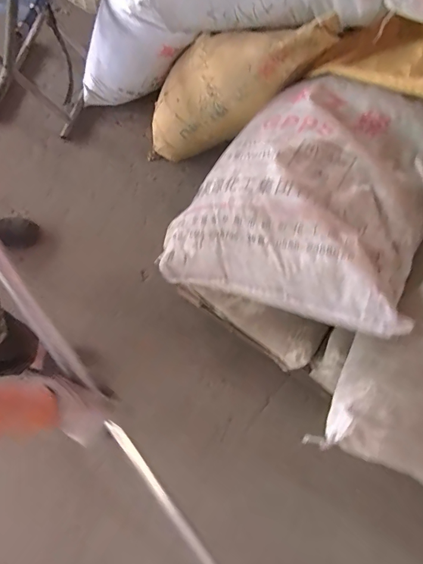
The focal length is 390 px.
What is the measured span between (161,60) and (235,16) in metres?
0.34

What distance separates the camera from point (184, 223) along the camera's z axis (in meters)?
0.77

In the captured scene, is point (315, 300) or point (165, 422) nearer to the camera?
point (315, 300)

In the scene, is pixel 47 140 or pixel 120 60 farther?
pixel 47 140

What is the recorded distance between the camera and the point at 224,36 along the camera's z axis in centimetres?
89.1

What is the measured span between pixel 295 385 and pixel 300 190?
592 millimetres

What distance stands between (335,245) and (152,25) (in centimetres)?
77.9

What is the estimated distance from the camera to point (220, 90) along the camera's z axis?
984 millimetres

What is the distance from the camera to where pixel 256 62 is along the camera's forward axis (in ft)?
2.83

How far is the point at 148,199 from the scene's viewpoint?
4.025 feet

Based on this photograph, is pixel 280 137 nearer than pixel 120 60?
Yes

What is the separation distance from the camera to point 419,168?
2.368 feet

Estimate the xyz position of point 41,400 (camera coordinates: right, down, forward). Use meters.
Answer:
(-0.188, 0.129, 0.428)

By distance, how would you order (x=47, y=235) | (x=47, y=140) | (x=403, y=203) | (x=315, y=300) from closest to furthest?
(x=315, y=300) → (x=403, y=203) → (x=47, y=235) → (x=47, y=140)

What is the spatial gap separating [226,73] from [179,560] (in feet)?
3.77

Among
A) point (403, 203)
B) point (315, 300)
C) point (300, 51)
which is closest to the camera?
point (315, 300)

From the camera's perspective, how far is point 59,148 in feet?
4.26

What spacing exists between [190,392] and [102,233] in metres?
0.54

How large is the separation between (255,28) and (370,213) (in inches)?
19.83

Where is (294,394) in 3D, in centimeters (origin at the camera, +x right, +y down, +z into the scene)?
(21.1, 28.6, 106.4)

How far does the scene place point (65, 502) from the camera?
0.93 m

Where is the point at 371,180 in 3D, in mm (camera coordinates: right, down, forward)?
(268, -175, 679)

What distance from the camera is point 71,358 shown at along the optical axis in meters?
0.48
